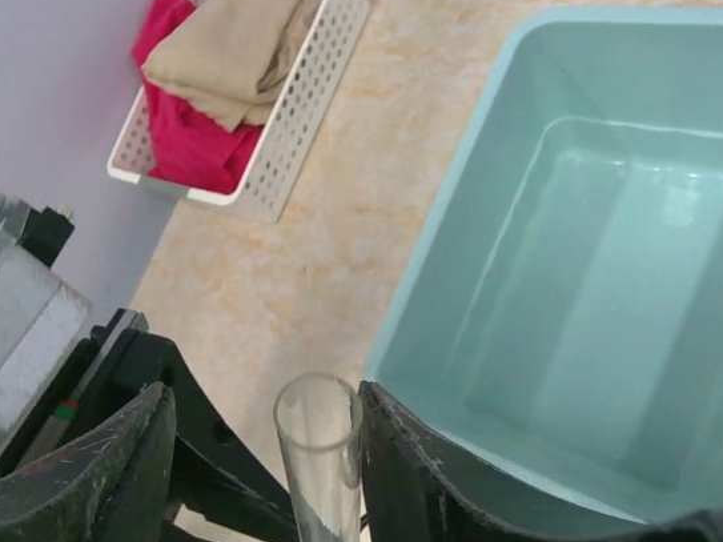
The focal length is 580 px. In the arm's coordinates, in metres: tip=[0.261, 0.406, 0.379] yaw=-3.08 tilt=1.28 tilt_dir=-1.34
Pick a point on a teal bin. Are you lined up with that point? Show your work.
Teal bin: pixel (611, 340)
Going straight down, the gripper lands at: (504, 488)
Offset right in the picture ≈ 0.091 m
Offset up in the picture ≈ 0.103 m
Picture right, in the arm's axes = (cos(yaw), sin(yaw)) = (cos(-3.08), sin(-3.08)) = (-0.998, -0.062)
Picture up, in the arm's axes = (-sin(yaw), cos(yaw)) = (0.062, -0.998)
Move = offset right × picture right + offset up × picture up = 0.091 × (-0.998, -0.062) + 0.103 × (0.062, -0.998) = (-0.084, -0.108) m
Target = tip + move = (0.261, 0.406) + (-0.084, -0.108) = (0.177, 0.298) m
Length of the move = √((-0.084)² + (-0.108)²) = 0.137 m
Lined up (within 0.02 m)? 0.137 ≥ 0.02, so no
